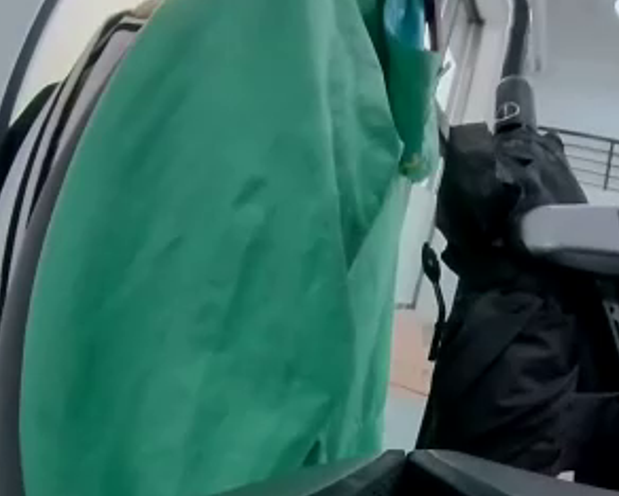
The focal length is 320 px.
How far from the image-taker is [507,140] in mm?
174

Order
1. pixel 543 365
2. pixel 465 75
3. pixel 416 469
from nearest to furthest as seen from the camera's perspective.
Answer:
1. pixel 416 469
2. pixel 543 365
3. pixel 465 75

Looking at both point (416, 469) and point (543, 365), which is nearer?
point (416, 469)

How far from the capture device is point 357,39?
182 millimetres

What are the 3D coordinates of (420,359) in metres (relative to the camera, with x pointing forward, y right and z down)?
(2.527, 0.939, 0.964)

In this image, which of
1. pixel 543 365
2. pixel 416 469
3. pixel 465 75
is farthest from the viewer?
pixel 465 75

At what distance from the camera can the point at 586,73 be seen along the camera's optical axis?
3481 mm

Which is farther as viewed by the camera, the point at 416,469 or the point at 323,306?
the point at 323,306

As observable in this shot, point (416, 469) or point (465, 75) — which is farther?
point (465, 75)

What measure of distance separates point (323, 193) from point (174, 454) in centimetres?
12.3

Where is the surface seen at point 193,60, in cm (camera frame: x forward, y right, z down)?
(12.4, -4.8, -7.4)

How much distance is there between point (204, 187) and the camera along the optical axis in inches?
4.86

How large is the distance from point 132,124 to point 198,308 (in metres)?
0.07

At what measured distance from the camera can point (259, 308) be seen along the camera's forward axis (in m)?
0.12

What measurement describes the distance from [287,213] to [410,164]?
262mm

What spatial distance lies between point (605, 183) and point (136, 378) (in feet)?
17.34

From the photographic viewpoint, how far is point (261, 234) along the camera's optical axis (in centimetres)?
12.4

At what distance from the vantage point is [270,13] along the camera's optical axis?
0.421 ft

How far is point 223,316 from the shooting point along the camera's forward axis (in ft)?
0.41

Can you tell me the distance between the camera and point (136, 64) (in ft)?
0.40

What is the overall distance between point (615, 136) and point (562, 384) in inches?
213.06

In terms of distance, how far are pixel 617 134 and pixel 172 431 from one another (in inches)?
218.95

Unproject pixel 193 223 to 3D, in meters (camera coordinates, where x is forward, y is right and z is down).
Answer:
(0.123, -0.043, -0.010)
